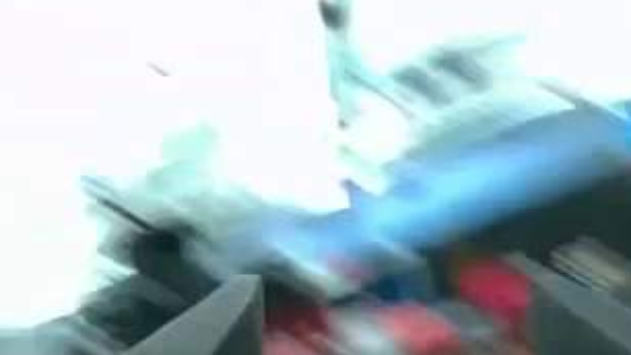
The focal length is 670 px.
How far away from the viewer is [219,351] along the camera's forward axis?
0.078 metres

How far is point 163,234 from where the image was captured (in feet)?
1.729

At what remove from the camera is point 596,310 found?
0.086 metres

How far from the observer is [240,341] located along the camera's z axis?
8.6 cm
